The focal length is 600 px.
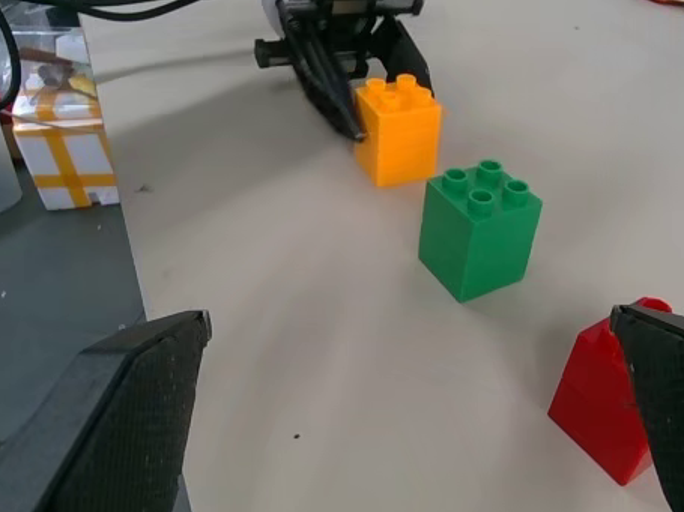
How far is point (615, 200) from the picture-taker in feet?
0.925

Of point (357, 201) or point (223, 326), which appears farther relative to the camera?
point (357, 201)

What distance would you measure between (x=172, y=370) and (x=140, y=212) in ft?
0.673

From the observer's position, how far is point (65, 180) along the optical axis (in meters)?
1.457

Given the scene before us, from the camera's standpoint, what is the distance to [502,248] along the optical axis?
0.222 metres

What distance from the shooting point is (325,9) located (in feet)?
1.036

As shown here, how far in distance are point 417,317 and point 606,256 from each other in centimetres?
9.3

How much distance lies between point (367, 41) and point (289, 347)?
0.208m

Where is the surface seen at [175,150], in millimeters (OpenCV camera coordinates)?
(-86, -55, 318)

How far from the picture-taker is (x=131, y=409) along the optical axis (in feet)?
0.236

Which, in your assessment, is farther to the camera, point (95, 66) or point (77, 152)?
point (77, 152)

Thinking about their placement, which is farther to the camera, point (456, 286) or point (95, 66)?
point (95, 66)

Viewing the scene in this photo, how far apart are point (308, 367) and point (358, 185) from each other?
0.116 m

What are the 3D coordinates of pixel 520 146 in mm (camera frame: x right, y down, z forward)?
(98, -61, 322)

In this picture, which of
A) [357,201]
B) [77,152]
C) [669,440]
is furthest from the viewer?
[77,152]

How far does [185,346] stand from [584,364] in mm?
123

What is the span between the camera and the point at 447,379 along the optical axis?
0.654ft

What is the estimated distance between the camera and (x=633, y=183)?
293mm

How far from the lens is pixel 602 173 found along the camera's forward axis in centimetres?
30.1

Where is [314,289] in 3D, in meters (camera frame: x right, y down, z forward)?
(-0.010, 0.013, 0.237)

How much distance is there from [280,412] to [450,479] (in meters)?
0.058

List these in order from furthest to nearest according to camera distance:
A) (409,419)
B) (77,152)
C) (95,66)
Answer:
1. (77,152)
2. (95,66)
3. (409,419)

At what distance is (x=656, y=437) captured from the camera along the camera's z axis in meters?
0.085
